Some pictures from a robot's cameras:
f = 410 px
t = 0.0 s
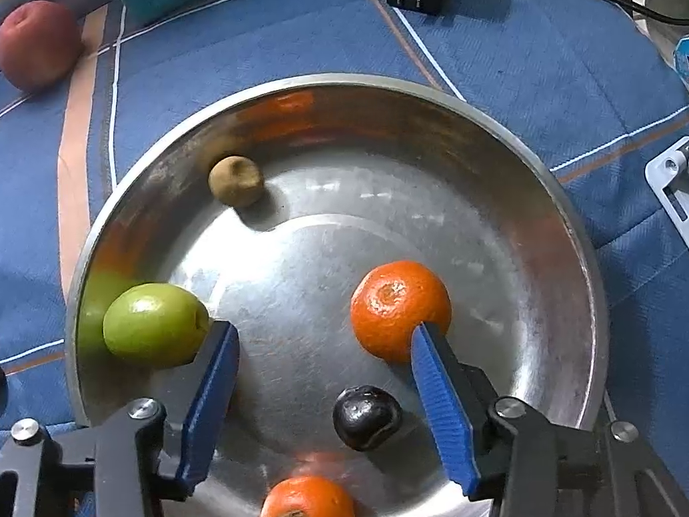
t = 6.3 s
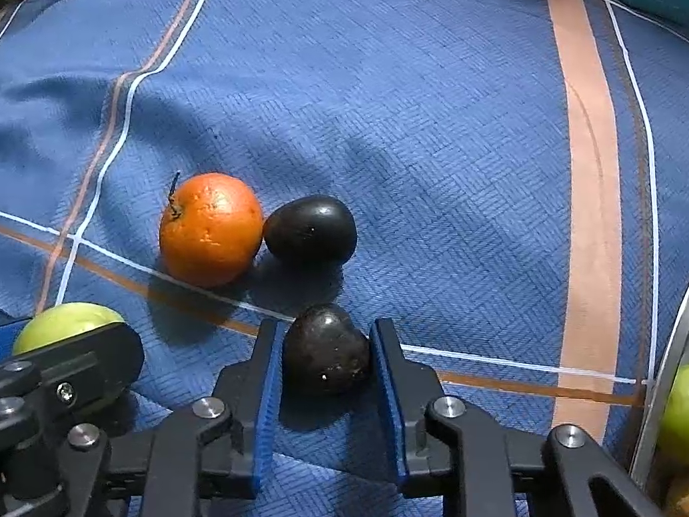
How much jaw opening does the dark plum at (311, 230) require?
roughly 1.2 inches
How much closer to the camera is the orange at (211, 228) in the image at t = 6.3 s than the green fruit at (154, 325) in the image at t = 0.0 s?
1.5 inches
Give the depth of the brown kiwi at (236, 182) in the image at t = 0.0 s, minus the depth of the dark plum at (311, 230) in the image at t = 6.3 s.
2.7 inches
